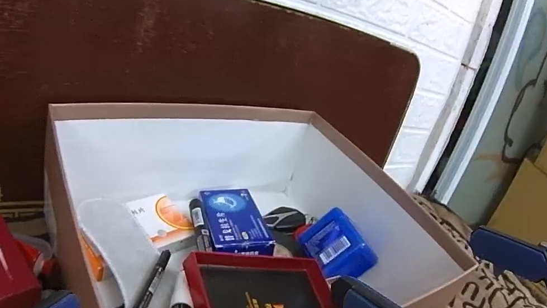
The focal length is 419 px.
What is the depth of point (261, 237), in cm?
39.2
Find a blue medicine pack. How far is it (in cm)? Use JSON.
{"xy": [236, 220], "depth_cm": 41.5}
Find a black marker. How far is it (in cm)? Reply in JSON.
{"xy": [147, 297], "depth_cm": 31.0}
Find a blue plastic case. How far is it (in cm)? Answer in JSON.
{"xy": [337, 243], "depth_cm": 38.7}
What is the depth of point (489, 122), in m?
0.823
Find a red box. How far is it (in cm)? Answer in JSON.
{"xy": [1, 260], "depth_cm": 25.7}
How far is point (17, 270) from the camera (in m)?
0.256
